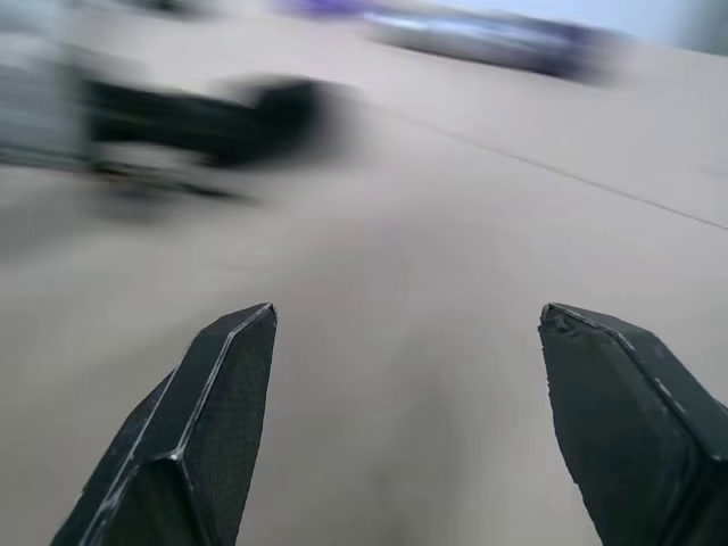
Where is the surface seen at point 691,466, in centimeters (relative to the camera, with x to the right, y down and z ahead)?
(4.3, 2.5, 5.7)

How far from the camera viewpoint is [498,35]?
17.48 inches

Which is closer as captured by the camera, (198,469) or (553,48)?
(198,469)

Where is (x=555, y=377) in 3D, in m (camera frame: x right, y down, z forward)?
(0.041, 0.022, 0.093)

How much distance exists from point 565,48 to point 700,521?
1.611 ft

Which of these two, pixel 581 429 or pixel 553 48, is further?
pixel 553 48

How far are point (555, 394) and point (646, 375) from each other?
0.029 meters

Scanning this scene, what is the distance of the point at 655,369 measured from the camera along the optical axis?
0.216 feet

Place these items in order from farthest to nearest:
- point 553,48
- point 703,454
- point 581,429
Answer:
point 553,48 → point 581,429 → point 703,454

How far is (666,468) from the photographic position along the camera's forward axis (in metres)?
0.060

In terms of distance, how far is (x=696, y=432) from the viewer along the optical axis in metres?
0.057

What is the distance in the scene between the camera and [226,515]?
67mm

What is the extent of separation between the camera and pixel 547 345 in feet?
0.318

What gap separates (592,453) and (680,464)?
1.9 cm

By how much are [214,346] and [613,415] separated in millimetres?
65

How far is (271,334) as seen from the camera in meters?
0.098

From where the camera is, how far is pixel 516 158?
29.9cm

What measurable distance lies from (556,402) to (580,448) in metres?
0.013

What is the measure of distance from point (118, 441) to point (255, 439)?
2.8 cm

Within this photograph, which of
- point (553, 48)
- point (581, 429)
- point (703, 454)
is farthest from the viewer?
point (553, 48)

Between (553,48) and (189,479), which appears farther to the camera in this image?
(553,48)

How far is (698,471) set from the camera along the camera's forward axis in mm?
56

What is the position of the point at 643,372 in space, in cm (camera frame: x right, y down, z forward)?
(4.3, 1.5, 6.6)
